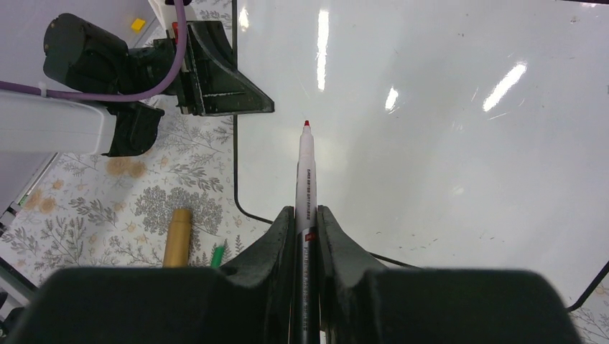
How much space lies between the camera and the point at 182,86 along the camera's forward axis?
0.337m

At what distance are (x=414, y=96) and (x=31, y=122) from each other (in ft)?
1.174

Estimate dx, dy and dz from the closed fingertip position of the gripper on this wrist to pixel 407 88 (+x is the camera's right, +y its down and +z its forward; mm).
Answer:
(94, -100, 140)

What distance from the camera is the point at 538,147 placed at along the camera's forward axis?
0.886 feet

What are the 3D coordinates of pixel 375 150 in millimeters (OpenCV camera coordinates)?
(72, -26, 330)

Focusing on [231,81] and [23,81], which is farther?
[23,81]

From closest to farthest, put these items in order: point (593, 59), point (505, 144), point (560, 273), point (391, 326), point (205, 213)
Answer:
point (391, 326), point (593, 59), point (505, 144), point (560, 273), point (205, 213)

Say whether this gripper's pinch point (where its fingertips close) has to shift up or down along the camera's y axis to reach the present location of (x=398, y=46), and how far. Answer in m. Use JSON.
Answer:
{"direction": "up", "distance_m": 0.133}

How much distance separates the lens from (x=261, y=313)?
0.049 metres

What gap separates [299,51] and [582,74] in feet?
0.778

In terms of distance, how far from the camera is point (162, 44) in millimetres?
335

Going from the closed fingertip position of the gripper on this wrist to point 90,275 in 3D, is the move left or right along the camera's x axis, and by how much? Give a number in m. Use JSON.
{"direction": "left", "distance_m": 0.023}

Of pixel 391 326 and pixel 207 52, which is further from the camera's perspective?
pixel 207 52

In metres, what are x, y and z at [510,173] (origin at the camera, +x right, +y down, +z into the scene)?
(0.190, -0.002, 0.288)

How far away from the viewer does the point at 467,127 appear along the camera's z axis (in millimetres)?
286

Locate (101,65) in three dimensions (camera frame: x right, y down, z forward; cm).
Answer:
(-21.4, -11.5, 32.0)

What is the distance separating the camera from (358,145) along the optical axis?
335mm

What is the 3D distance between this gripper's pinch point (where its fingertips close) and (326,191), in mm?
231

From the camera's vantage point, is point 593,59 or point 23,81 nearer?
point 593,59

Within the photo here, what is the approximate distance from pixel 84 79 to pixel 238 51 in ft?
0.527

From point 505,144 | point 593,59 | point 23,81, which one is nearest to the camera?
point 593,59

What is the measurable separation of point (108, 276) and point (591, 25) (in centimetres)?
32.2

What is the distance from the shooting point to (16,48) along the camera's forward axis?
1.690 ft

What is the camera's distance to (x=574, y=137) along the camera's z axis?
25.7 centimetres

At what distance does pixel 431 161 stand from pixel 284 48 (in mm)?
189

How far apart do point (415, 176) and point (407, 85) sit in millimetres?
95

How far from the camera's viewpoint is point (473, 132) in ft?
0.936
